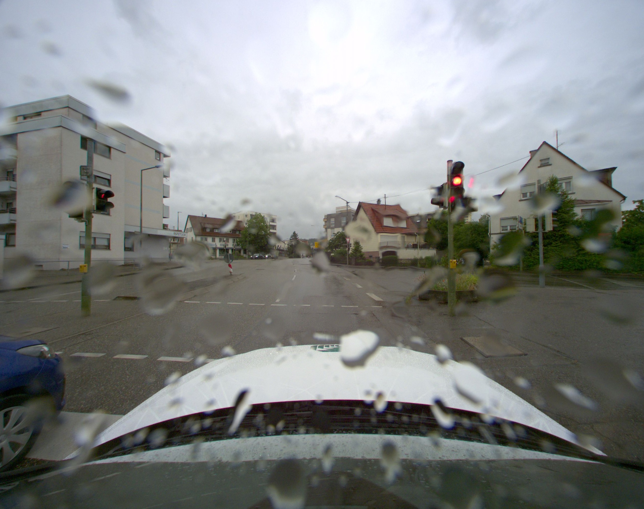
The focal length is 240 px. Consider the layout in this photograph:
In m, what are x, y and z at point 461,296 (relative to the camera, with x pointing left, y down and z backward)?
(-3.73, 1.17, -6.66)

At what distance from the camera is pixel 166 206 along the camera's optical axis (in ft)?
105

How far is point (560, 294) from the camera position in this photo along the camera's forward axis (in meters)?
7.37

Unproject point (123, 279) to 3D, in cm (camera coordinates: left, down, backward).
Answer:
(1165, 152, -1384)

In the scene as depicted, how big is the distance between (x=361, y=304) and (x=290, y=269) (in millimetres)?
15278

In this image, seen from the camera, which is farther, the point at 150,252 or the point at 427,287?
the point at 150,252

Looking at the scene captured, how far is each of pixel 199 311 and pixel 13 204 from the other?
101 feet

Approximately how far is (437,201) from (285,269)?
17.6 metres

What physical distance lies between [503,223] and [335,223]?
44.1 m

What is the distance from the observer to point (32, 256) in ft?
67.4

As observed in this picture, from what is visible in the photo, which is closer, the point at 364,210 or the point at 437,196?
the point at 437,196

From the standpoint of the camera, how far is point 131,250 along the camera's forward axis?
27406mm

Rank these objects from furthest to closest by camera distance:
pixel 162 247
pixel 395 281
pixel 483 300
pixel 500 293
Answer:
pixel 162 247
pixel 395 281
pixel 500 293
pixel 483 300

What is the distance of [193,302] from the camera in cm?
743

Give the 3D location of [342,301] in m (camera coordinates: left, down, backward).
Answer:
(-0.53, 1.51, -7.70)

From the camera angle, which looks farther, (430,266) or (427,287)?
(430,266)

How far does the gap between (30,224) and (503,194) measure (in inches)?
1669

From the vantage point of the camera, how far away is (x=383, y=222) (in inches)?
1327

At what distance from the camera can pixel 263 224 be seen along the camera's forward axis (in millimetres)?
72995

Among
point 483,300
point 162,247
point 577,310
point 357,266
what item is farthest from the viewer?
point 162,247

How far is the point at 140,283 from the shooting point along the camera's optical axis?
39.9 ft

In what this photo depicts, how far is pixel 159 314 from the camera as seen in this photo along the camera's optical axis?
5.96 meters

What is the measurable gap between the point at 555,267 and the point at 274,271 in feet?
71.6
